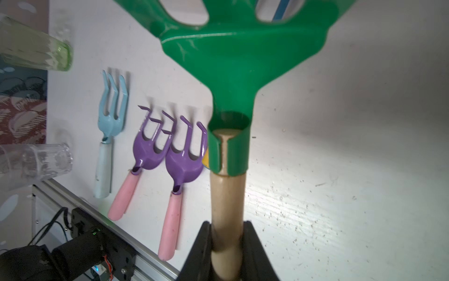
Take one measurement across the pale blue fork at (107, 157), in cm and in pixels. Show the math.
Actual size ≈ 19.9 cm
Edges: (104, 197), (115, 84)
Size in the image = √((115 − 104)² + (197 − 84)²) = 114 px
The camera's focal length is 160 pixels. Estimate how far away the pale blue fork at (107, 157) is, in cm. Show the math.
Distance = focal length × actual size ÷ size in the image = 160 × 19.9 ÷ 114 = 27.9 cm
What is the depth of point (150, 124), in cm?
26.0
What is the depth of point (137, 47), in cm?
26.1
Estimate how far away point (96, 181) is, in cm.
29.1
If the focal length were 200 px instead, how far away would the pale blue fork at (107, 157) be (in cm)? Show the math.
Distance = focal length × actual size ÷ size in the image = 200 × 19.9 ÷ 114 = 34.9 cm
